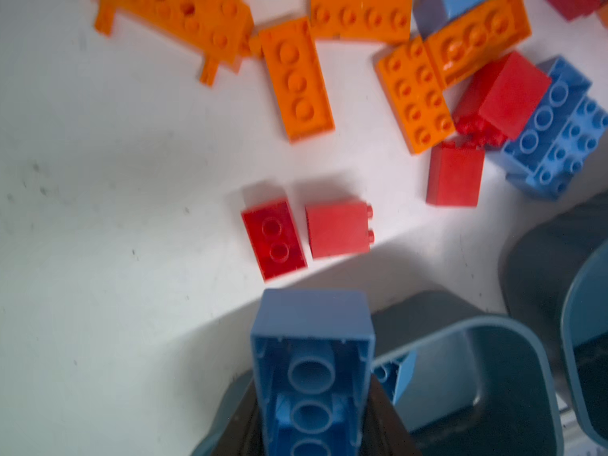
Considering only the red lego brick at column 270, row 226 and the blue brick at column 313, row 337, is the blue brick at column 313, row 337 in the background or the foreground?
=> The foreground
With fake shallow focus locked on the nearest part of the scene, which of the blue brick at column 313, row 337 or the red lego brick at column 270, row 226 would look crisper?
=> The blue brick
